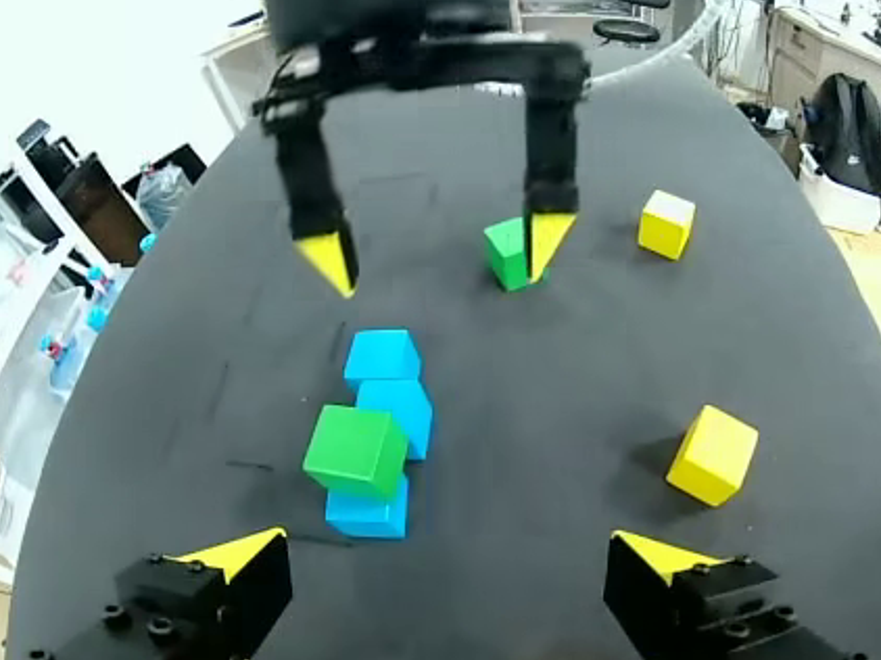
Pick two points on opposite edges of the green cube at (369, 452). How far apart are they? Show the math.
True size ~ 3.8 cm
Edges: (310, 444), (403, 458)
Size in the image = sqrt((403 - 310)**2 + (458 - 444)**2) = 94 px
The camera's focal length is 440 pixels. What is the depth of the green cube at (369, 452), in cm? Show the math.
Depth = focal length * true size / size in the image = 440 * 3.8 / 94 = 17.8 cm
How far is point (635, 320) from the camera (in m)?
0.239
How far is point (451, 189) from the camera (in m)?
0.339
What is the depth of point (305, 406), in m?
0.251
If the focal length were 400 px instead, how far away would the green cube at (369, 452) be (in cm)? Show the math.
Depth = focal length * true size / size in the image = 400 * 3.8 / 94 = 16.2 cm
